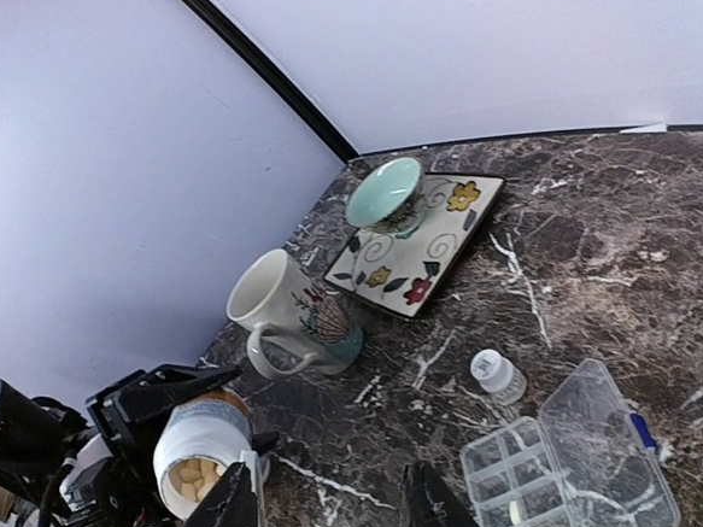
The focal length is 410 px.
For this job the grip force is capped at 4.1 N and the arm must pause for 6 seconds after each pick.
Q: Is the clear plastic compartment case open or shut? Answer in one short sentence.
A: The clear plastic case is open.
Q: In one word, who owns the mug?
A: Unknown
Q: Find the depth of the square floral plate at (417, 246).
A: ~50.5 centimetres
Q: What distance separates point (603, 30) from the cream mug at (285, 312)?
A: ~45.1 centimetres
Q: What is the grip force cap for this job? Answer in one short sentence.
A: The grip force is capped at 4.1 N.
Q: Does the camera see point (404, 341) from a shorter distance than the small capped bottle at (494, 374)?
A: no
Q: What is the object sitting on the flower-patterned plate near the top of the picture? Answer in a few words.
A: A pale green bowl
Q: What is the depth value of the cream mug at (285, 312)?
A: ~39.9 centimetres
